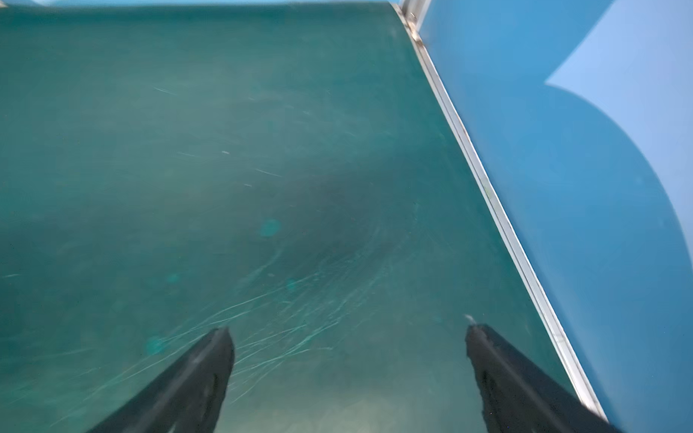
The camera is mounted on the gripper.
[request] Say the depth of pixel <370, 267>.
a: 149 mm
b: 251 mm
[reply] b
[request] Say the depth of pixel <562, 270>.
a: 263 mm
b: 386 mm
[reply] a
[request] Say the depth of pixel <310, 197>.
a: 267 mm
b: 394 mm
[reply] a
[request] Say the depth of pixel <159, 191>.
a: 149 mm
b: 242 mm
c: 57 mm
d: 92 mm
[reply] b
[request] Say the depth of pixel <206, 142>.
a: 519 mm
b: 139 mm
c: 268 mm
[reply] c
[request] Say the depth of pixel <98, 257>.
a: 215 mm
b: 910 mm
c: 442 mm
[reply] a
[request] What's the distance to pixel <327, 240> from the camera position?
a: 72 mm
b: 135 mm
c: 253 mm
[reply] c
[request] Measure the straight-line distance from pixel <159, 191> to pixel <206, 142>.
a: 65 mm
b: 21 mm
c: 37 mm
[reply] a
